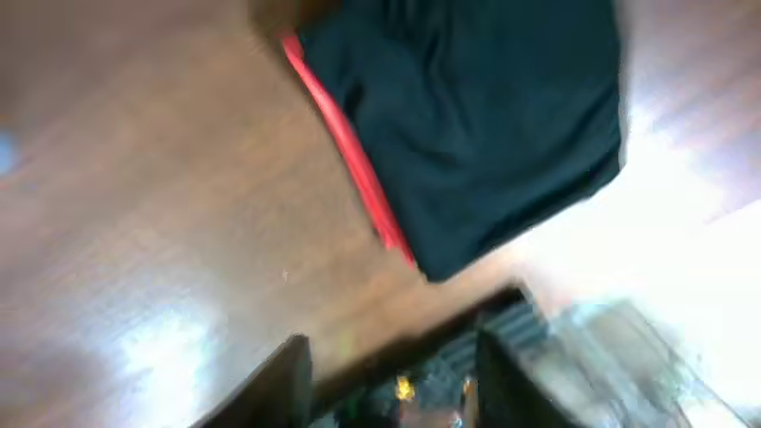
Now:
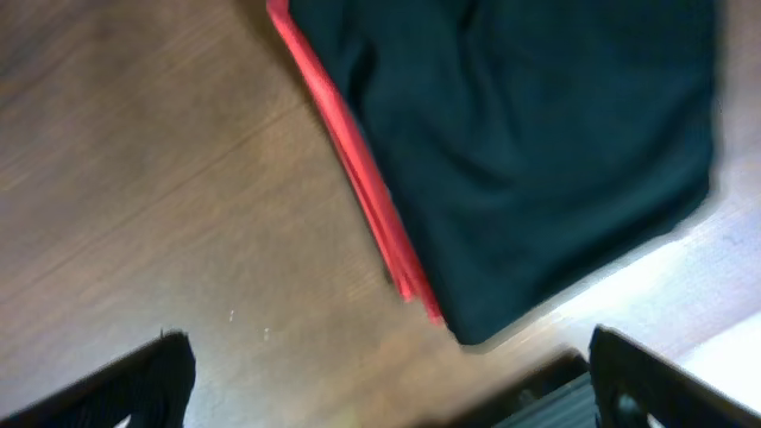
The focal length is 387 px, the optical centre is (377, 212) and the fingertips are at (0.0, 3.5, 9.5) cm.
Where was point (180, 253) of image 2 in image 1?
[218, 219]
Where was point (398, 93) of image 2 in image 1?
[382, 108]
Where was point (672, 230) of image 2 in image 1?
[587, 196]
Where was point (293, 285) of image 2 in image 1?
[303, 239]
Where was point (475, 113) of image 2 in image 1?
[437, 120]
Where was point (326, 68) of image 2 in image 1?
[330, 93]
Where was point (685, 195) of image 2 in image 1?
[598, 170]
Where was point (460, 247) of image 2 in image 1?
[428, 216]
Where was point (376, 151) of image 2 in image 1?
[365, 148]
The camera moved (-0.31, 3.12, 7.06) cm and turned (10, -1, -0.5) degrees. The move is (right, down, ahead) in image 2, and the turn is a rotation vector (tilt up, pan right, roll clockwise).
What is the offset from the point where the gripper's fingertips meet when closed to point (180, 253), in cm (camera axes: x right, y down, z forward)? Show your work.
Match in image 1: (218, 219)
Lens distortion: small
Corrected for the turn = (218, 219) rotated by (-10, 1, 0.5) degrees = (223, 286)
Shift in x = 223 − 180 = 43 px
Pixels from centre = 223 − 377 = -154 px
Depth = (focal length × move right − pixels from centre × move ahead) / shift = (387 × (-0.31) − (-154) × 7.06) / 43 = (-119.97 − (-1087.24)) / 43 = 967.27 / 43 = 22.5 cm
Right of the camera = (x − centre x) × depth / focal length = (180 − 377) × 22.5 / 387 = -11.5 cm
Down from the camera = (y − centre y) × depth / focal length = (253 − 212) × 22.5 / 387 = 2.4 cm
Offset = (right, down, depth) − fingertips = (-11.5, 2.4, 22.5) − (0.0, 3.5, 9.5) = (-11.5, -1.1, 13.0) cm
Would closing now pinch that exact spot? no
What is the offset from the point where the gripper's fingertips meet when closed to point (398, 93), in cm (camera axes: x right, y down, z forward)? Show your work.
Match in image 1: (382, 108)
Lens distortion: small
Corrected for the turn = (382, 108) rotated by (-10, 1, 0.5) degrees = (389, 178)
Shift in y = 178 − 93 = 85 px
Pixels from centre = 178 − 212 = -34 px
Depth = (focal length × move down − pixels from centre × move ahead) / shift = (387 × 3.12 − (-34) × 7.06) / 85 = (1207.44 − (-240.04)) / 85 = 1447.48 / 85 = 17.0 cm
Right of the camera = (x − centre x) × depth / focal length = (398 − 377) × 17.0 / 387 = 0.9 cm
Down from the camera = (y − centre y) × depth / focal length = (93 − 212) × 17.0 / 387 = -5.2 cm
Offset = (right, down, depth) − fingertips = (0.9, -5.2, 17.0) − (0.0, 3.5, 9.5) = (0.9, -8.7, 7.5) cm
Would closing now pinch that exact spot? no
